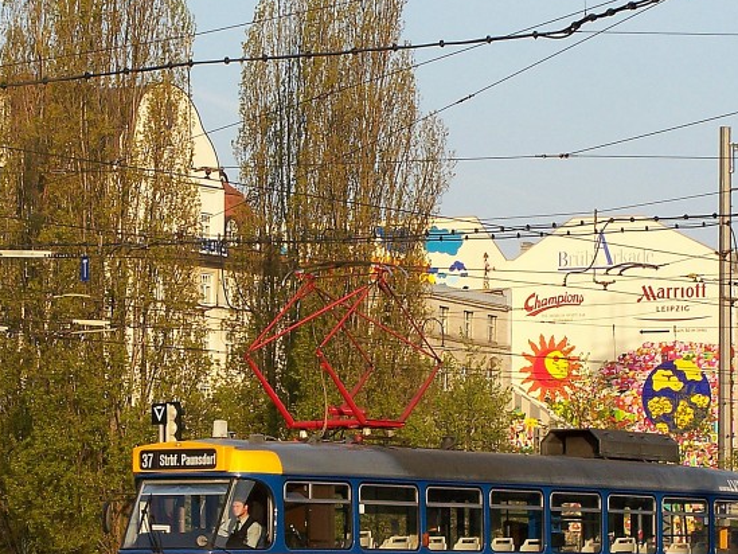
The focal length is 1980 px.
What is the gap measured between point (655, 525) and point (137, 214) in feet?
75.8

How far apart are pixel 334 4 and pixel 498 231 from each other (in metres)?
20.0

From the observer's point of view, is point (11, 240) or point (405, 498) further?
point (11, 240)

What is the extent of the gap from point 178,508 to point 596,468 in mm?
6241

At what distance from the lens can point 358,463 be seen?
23277 mm

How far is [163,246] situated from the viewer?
1852 inches

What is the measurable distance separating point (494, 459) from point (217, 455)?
159 inches

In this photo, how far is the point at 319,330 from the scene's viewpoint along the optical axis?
162 ft

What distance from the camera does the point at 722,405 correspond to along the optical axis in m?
39.1

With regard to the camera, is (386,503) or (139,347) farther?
(139,347)

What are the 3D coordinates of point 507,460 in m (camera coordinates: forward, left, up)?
(24.96, -1.75, -2.31)

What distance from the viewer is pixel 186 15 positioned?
49240mm

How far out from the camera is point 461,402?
63296mm

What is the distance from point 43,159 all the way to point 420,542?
2602cm

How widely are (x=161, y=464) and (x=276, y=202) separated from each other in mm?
28096

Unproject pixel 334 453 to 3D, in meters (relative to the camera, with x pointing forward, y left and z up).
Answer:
(23.13, 0.41, -2.06)

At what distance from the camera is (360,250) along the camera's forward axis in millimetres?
49855

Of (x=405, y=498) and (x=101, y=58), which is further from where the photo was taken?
(x=101, y=58)

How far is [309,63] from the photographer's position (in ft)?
167

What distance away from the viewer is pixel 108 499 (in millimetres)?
47199

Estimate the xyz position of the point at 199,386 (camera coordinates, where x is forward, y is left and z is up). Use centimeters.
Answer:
(4885, 417, -270)
